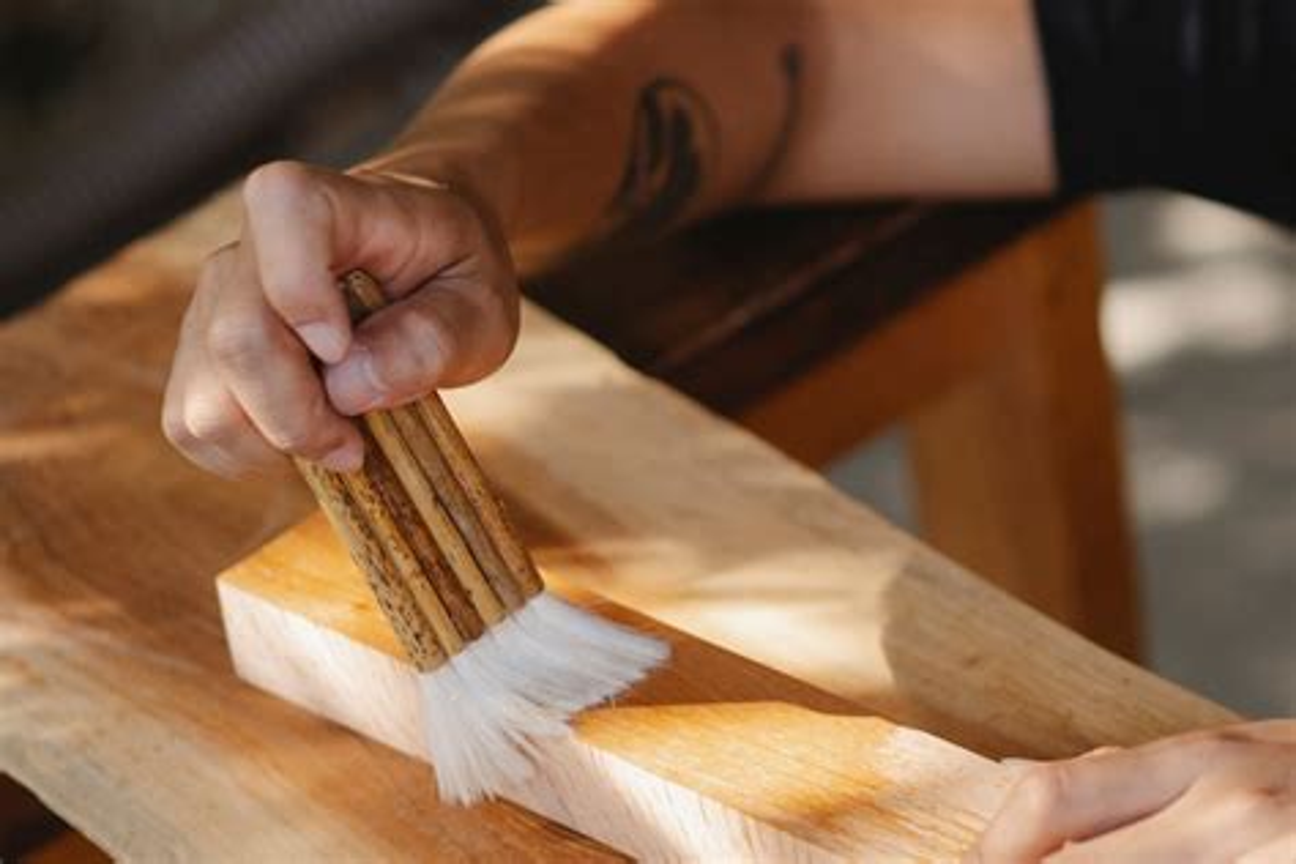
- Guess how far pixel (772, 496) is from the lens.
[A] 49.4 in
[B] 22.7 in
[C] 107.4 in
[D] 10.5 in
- A
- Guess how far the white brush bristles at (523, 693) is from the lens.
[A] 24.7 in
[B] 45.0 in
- B
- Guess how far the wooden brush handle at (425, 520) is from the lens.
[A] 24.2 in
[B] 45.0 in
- B
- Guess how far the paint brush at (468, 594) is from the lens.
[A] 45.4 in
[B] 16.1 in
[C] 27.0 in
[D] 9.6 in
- A
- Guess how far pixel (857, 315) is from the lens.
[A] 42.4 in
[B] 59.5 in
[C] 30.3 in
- B
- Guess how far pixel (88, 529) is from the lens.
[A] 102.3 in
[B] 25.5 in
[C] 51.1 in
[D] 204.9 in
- C
